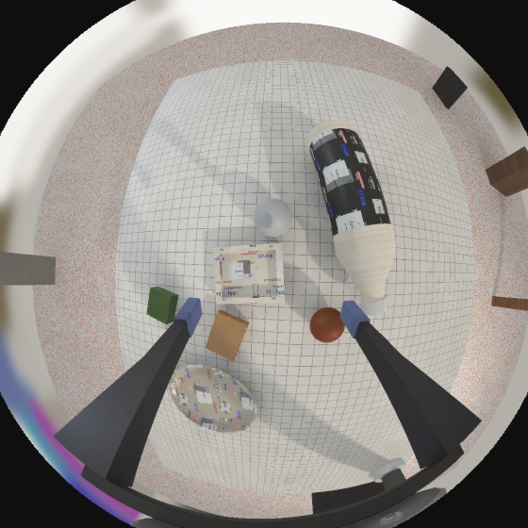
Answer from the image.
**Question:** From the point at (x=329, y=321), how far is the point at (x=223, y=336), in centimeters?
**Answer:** roughly 12.2 cm

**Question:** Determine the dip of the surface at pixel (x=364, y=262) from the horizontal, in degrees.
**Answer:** roughly 42 deg

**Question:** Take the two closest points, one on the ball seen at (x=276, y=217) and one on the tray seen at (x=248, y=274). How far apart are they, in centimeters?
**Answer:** roughly 0.7 cm

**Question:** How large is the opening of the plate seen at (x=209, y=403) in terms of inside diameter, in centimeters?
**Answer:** roughly 13.0 cm

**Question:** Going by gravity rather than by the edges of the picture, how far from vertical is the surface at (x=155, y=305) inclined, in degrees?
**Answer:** roughly 90 deg

